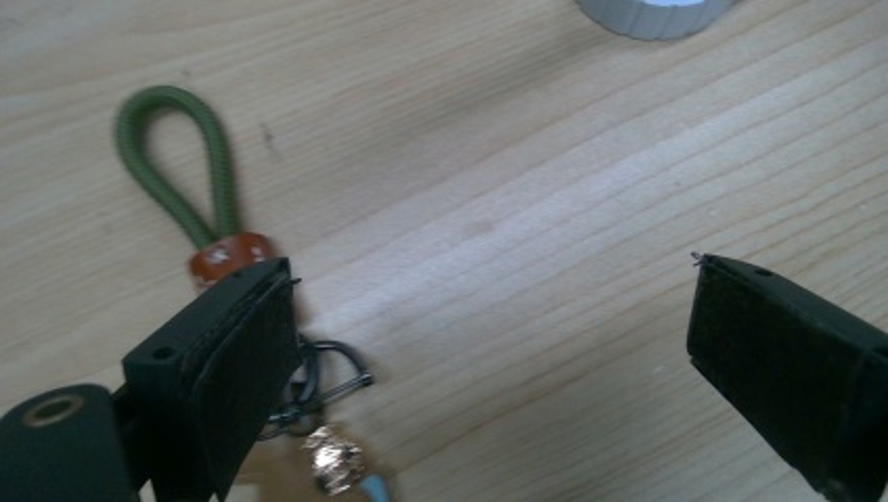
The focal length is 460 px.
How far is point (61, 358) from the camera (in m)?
0.147
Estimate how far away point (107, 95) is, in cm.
16.3
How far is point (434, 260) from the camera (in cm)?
14.4
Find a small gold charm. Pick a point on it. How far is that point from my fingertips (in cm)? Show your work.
Where the fingertips would meet: at (482, 281), depth: about 11.4 cm
Small gold charm: at (338, 454), depth: about 13.1 cm
Ahead = object depth - fingertip depth = 13.1 - 11.4 = 1.7 cm
Right of the fingertips: about -4.0 cm
Down from the fingertips: about 5.2 cm
Distance = sqrt(ahead^2 + right^2 + down^2) = sqrt(1.7^2 + (-4.0)^2 + 5.2^2) = 6.8 cm
